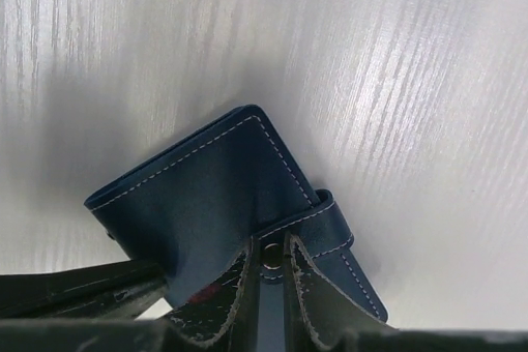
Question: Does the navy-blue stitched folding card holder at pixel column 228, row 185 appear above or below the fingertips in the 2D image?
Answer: Above

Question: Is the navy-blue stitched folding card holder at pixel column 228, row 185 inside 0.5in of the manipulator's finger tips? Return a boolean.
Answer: False

